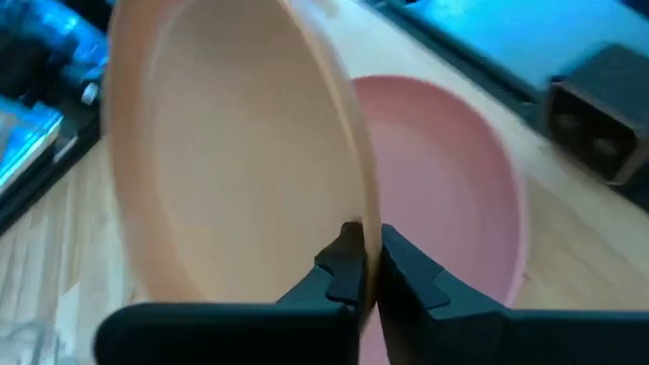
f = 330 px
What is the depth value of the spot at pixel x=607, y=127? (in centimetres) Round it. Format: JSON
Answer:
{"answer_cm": 13}
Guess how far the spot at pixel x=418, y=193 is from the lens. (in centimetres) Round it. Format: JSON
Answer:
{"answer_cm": 21}
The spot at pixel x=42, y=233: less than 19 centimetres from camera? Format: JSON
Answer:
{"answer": false}
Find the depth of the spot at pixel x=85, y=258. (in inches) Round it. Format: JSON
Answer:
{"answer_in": 15}
